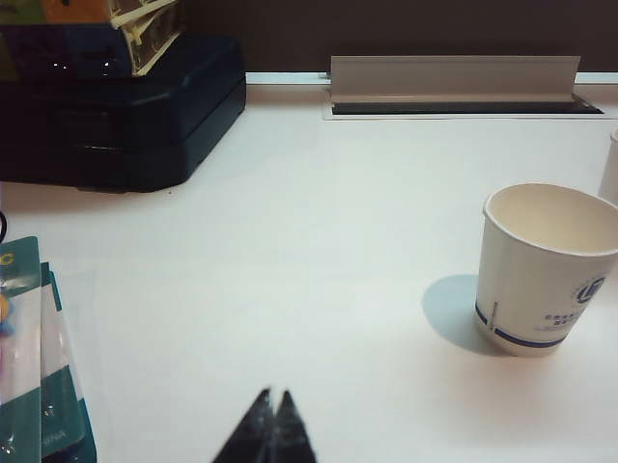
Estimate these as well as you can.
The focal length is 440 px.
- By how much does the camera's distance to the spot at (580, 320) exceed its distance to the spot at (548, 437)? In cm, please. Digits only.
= 6.7
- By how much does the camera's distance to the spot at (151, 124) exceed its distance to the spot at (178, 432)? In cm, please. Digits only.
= 16.7
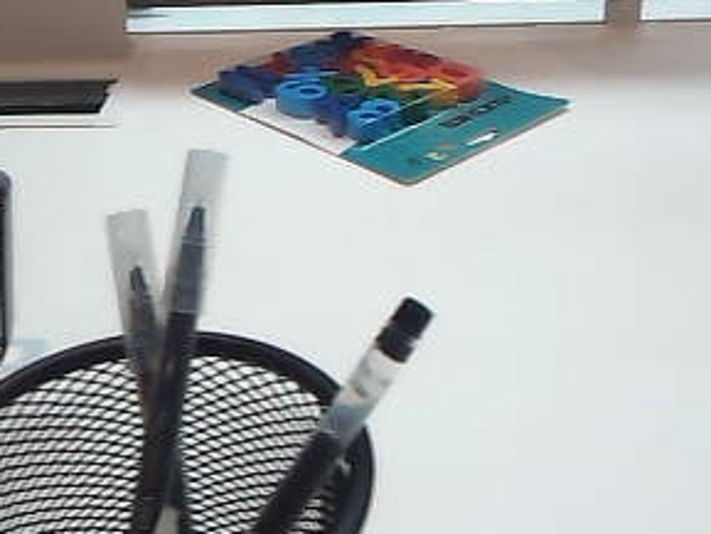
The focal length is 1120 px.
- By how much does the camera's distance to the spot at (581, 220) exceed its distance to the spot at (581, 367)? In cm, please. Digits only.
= 9.5
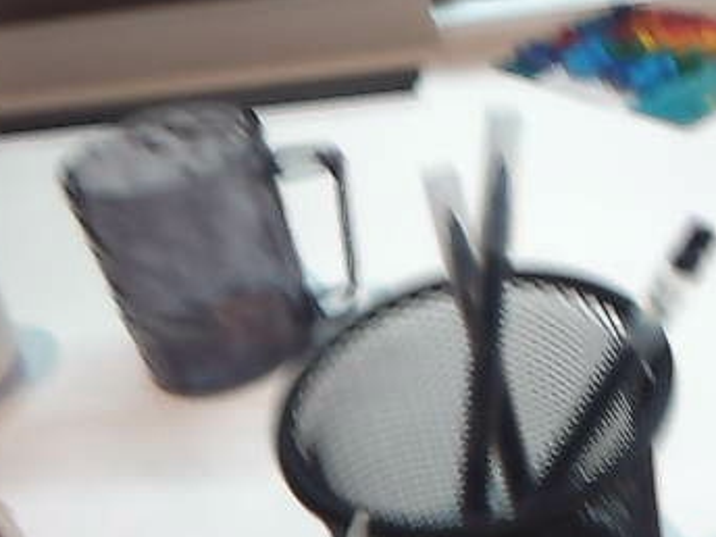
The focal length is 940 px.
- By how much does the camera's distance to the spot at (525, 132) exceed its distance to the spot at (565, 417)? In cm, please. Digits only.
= 29.5
